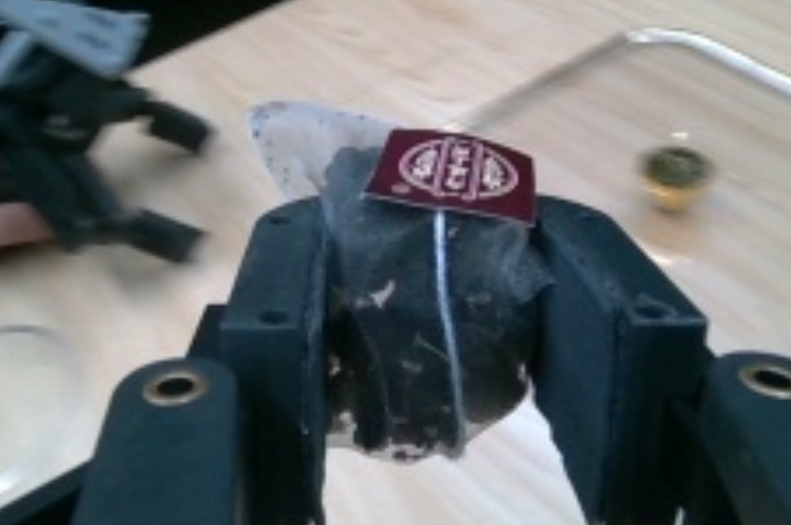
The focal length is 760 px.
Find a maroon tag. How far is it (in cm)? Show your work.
Location: (453, 173)
Endpoints: (380, 161), (533, 184)
Apparent span = sqrt((533 - 380)^2 + (184 - 161)^2) = 155 px
True span: about 2.0 cm
Distance from the camera = focal length * true span / apparent span = 760 * 2.0 / 155 = 9.8 cm
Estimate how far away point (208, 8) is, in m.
1.191
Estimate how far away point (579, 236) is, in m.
0.092
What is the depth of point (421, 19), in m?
0.567
